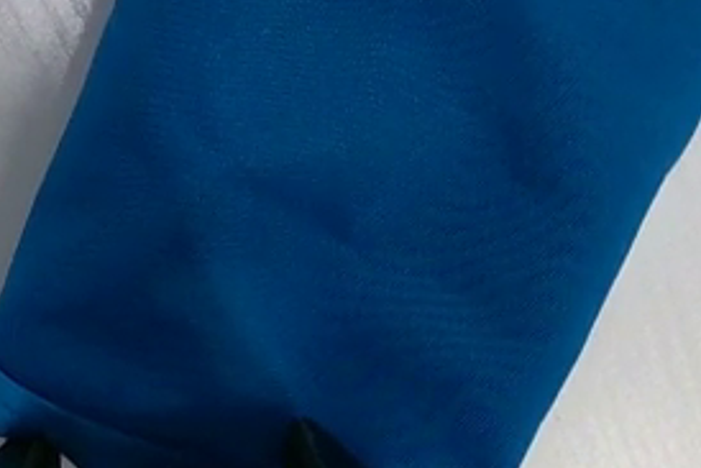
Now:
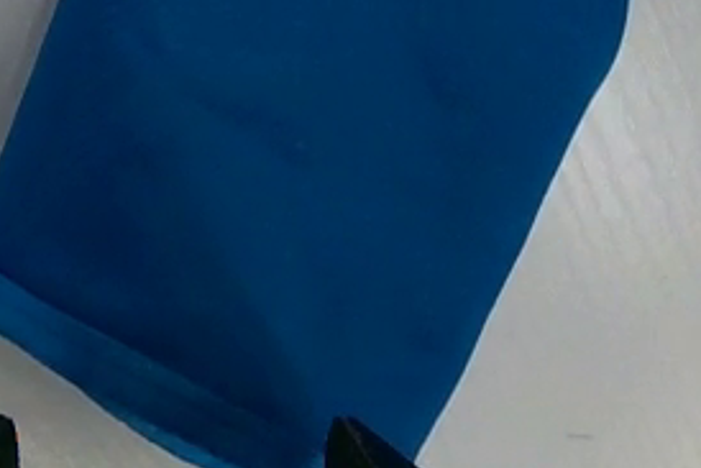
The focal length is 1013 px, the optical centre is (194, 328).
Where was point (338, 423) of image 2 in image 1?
moved
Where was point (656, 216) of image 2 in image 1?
out of view
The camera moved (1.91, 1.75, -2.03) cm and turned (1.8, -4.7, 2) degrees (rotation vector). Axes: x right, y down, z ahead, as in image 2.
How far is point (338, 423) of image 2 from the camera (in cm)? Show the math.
Same point in image 1: it moved, so can't triangulate
Depth ≈ 15.8 cm
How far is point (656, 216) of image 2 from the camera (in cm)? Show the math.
Same point in image 1: out of view, so can't triangulate
Depth ≈ 19.1 cm
